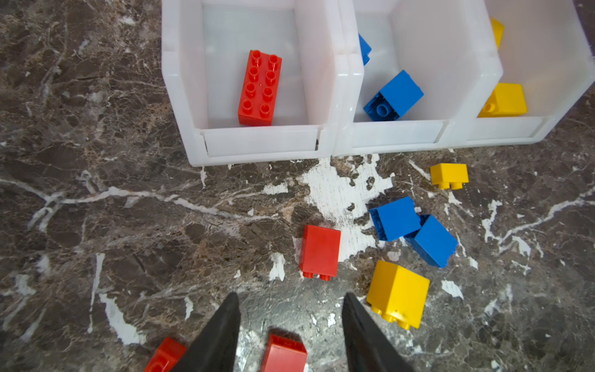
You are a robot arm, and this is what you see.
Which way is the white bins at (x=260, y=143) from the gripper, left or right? Left
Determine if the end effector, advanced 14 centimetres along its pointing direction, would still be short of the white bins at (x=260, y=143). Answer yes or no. No
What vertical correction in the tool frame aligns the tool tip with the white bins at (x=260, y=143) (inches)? 1.6 inches up
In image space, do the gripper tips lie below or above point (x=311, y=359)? Above
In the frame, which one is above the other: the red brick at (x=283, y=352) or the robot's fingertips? The robot's fingertips
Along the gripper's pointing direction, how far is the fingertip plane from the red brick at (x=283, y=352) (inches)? 1.3 inches
